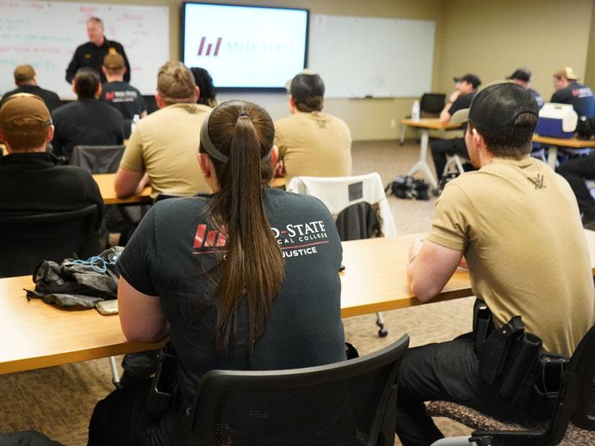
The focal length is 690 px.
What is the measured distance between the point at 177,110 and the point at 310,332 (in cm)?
200

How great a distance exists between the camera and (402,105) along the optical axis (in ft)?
37.7

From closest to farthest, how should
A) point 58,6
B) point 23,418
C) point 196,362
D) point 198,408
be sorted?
point 198,408
point 196,362
point 23,418
point 58,6

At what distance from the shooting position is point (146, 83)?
903cm

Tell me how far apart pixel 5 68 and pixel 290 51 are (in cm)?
396

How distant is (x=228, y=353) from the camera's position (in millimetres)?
1373

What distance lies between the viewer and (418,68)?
11462 millimetres

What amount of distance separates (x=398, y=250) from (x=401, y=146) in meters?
8.52

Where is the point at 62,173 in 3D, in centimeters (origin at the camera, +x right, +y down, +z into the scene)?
(-84, -18, 244)

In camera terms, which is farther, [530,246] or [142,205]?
[142,205]

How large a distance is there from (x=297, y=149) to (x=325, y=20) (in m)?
7.12

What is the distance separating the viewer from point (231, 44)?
31.4ft

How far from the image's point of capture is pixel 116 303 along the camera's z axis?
177cm

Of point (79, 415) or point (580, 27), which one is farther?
point (580, 27)

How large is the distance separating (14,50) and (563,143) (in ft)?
20.1

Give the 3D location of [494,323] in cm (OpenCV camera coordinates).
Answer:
(53, 27, 191)

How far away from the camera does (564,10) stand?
9646mm

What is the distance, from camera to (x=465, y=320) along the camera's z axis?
375cm

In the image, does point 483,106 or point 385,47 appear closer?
point 483,106

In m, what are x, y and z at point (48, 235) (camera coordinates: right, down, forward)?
(-0.91, 0.05, 2.47)

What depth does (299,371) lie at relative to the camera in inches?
44.9

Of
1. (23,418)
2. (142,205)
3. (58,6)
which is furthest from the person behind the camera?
(58,6)

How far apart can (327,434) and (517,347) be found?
2.23 feet
